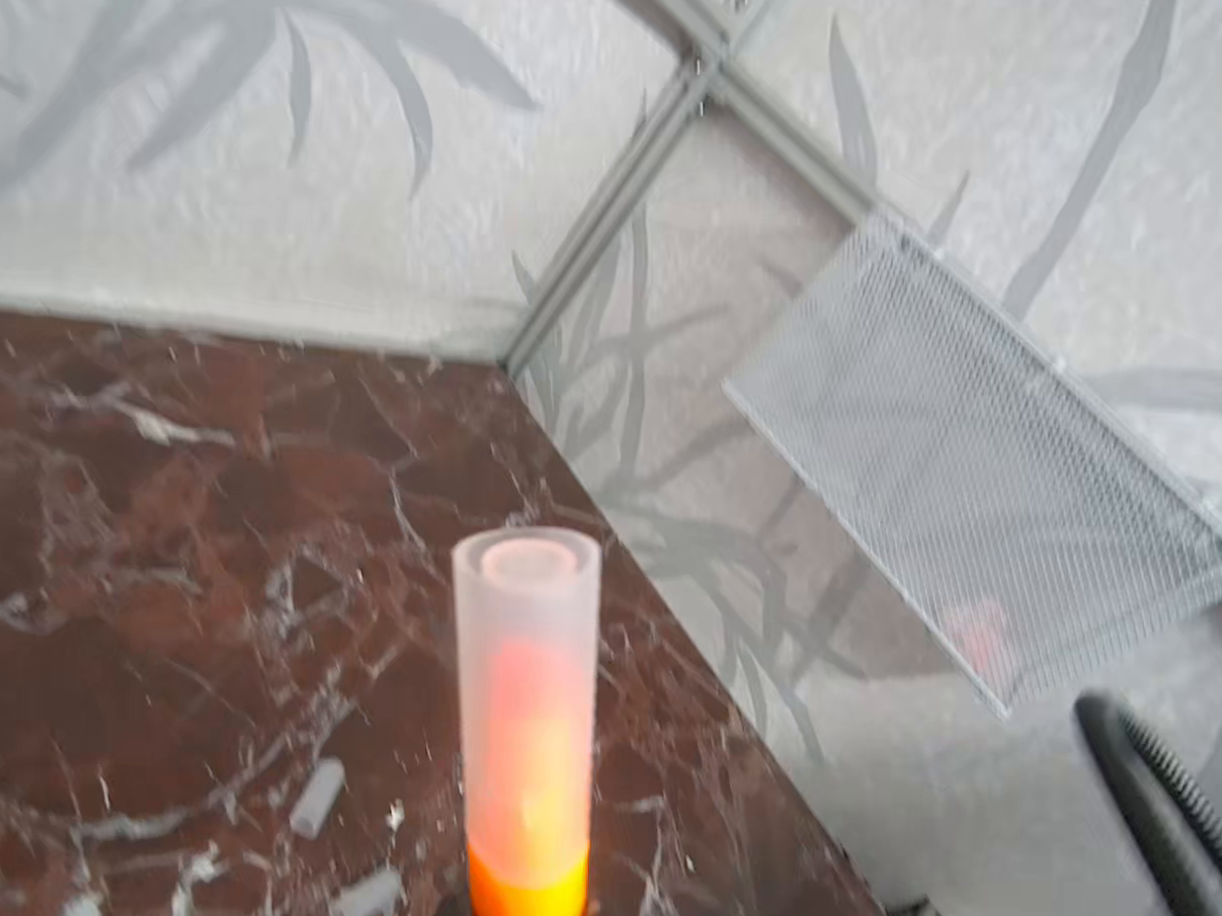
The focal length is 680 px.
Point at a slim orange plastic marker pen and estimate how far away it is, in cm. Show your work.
Position in the image: (531, 850)
Opposite edges: (468, 842), (588, 842)
Apparent size = 588 - 468 = 120 px
Actual size ≈ 1.4 cm
Depth = focal length * actual size / apparent size = 680 * 1.4 / 120 = 7.9 cm
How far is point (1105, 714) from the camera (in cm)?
20.2
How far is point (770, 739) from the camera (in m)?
0.754
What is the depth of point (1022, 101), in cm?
55.5
